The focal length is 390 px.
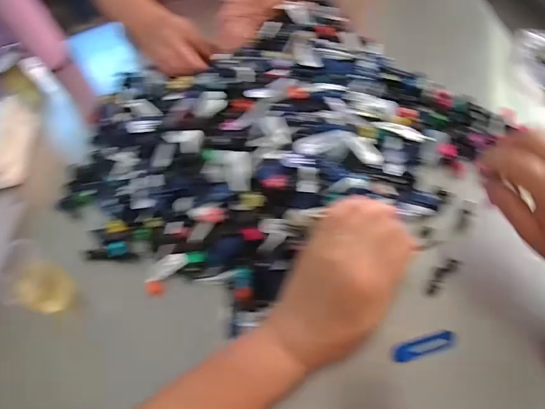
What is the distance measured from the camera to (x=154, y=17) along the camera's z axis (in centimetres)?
51.0

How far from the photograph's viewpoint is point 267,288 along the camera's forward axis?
347 mm

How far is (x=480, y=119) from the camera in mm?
383

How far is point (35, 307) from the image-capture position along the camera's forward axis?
0.362 meters

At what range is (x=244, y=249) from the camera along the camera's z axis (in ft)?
1.192

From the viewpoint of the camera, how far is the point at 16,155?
18.56 inches

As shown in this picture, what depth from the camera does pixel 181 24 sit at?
19.75 inches

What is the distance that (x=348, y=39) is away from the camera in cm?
46.2

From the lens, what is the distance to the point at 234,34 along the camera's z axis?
0.467m

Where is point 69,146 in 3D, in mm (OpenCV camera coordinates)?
(-370, -108, 641)
